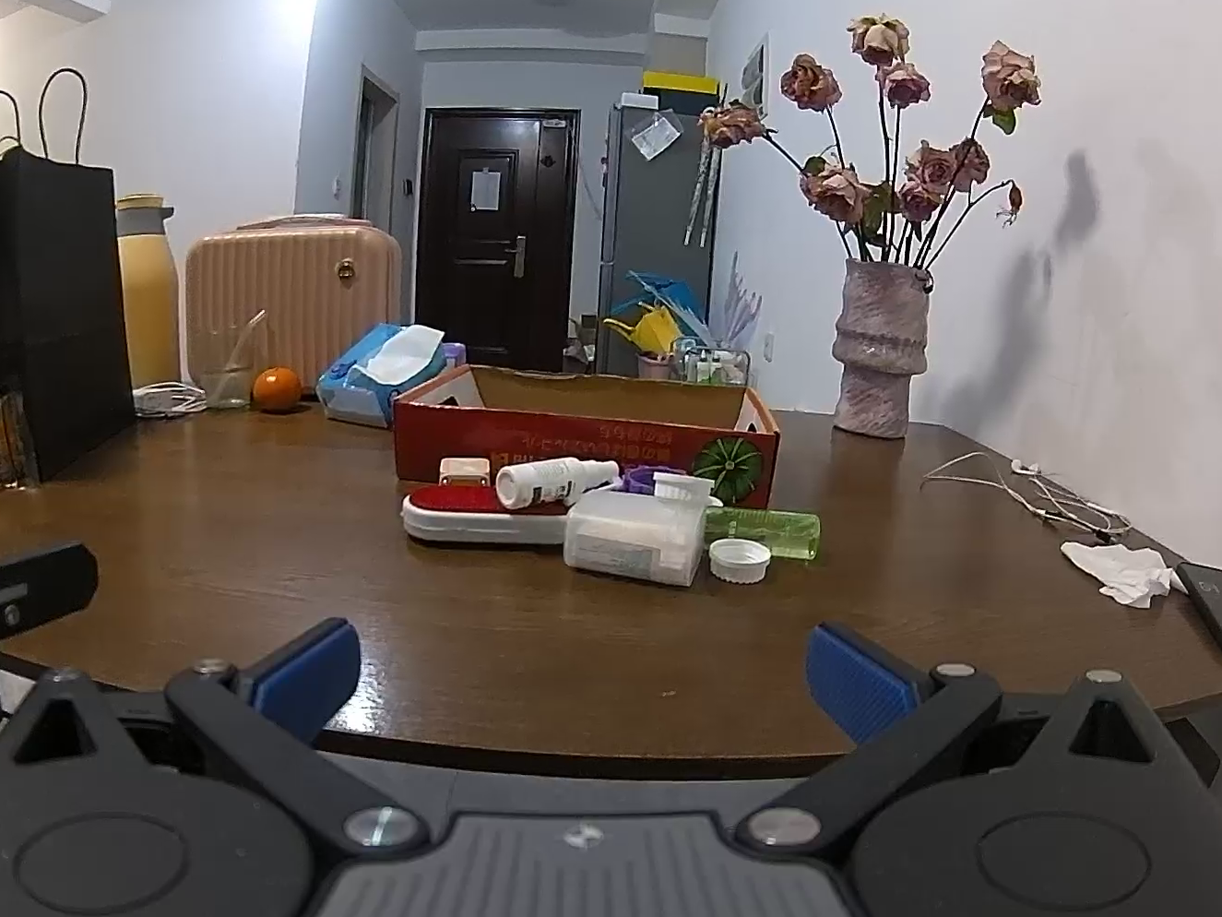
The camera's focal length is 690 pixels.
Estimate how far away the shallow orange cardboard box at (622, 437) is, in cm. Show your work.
Actual size ≈ 32.7 cm
Edge pixels: (394, 420), (776, 449)
Size in the image = √((776 − 394)² + (449 − 420)²) = 383 px
Depth = focal length × actual size / size in the image = 690 × 32.7 / 383 = 58.9 cm
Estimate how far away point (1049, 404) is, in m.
0.757
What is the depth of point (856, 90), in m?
1.428
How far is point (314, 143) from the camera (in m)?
2.913
